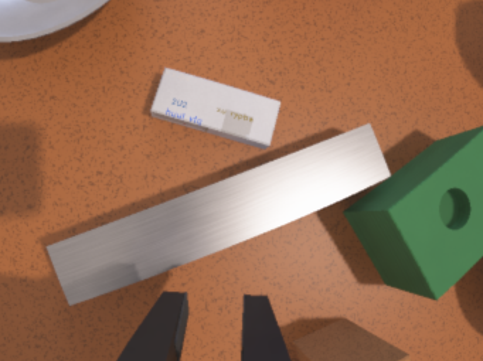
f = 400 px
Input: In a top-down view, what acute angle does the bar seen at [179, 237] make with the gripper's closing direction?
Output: 23 deg
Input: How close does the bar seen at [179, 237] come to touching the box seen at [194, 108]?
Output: 0.8 cm
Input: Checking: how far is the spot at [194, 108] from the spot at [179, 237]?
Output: 5.8 cm
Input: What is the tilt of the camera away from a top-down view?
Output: 10 deg
